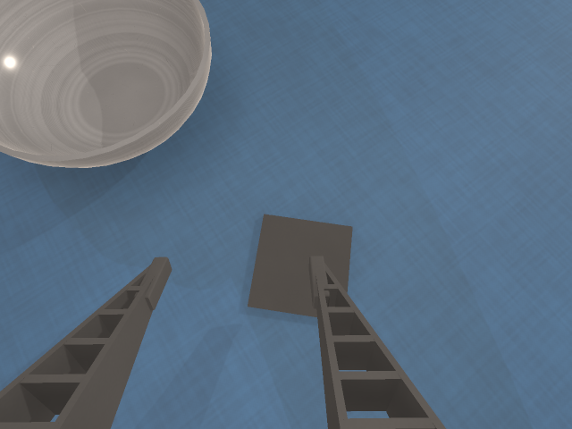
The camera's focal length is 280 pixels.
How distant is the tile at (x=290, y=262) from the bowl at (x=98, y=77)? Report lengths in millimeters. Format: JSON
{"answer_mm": 187}
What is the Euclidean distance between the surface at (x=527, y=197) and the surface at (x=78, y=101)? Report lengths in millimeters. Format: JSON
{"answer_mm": 304}
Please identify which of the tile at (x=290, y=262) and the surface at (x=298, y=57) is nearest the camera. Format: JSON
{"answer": "tile at (x=290, y=262)"}
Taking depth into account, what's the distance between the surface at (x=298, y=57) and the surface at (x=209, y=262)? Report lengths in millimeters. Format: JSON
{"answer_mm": 161}
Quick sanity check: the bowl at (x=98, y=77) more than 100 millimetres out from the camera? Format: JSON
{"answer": true}
